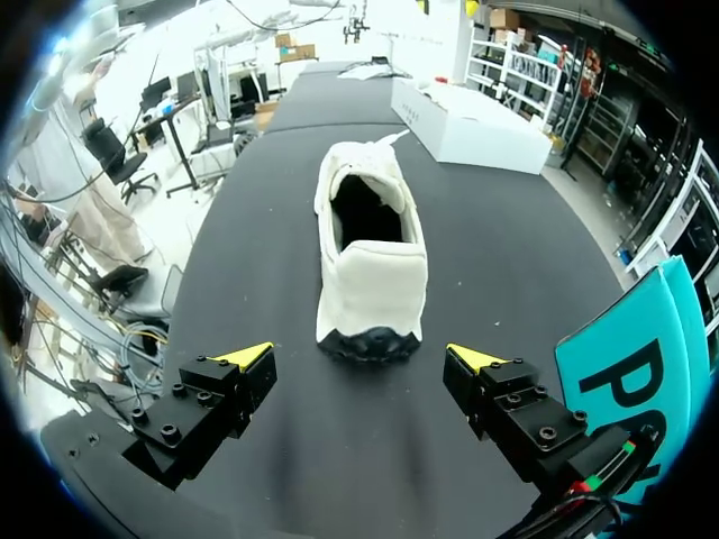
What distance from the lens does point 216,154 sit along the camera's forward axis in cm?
144.2

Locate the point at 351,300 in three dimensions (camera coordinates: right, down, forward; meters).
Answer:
(-0.006, 0.019, 0.129)

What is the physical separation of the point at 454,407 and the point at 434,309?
0.318ft

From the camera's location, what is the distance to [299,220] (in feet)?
0.958

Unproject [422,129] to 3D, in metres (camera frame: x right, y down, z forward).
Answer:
(0.128, -0.282, 0.428)

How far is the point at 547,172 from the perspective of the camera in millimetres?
2166

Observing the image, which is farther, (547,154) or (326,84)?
(326,84)

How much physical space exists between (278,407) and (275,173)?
0.345m

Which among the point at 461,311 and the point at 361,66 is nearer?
the point at 461,311

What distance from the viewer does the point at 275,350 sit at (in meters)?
0.193

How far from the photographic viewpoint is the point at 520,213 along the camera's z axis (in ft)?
1.063

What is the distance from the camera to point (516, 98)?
2.725 metres

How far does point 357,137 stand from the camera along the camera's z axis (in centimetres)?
45.1

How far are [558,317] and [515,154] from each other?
0.349 metres

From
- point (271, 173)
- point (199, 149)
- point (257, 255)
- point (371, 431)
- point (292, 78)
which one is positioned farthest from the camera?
point (292, 78)

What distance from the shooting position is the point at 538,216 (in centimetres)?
32.6

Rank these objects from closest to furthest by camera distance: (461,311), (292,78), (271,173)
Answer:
(461,311), (271,173), (292,78)

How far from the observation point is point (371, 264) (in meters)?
0.113

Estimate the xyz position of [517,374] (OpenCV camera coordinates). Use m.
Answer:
(0.053, 0.037, 0.062)

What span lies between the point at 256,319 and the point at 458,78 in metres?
5.368

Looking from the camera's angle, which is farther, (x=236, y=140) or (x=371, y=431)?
(x=236, y=140)

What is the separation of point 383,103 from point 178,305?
0.760 metres

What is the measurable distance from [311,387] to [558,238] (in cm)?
41.9
